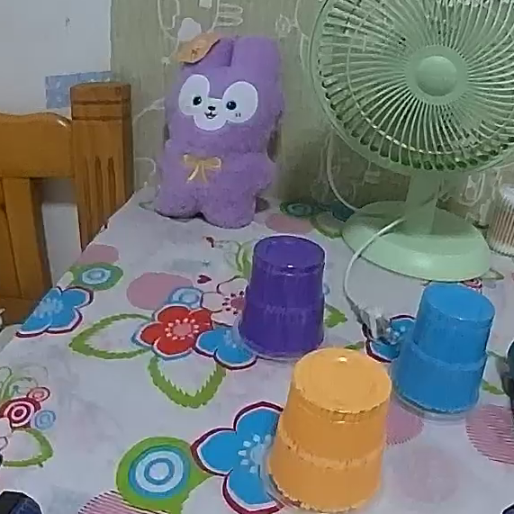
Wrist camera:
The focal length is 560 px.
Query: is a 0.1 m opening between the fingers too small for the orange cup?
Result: No.
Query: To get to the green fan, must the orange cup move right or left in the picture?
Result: Right.
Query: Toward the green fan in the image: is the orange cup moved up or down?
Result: Up.
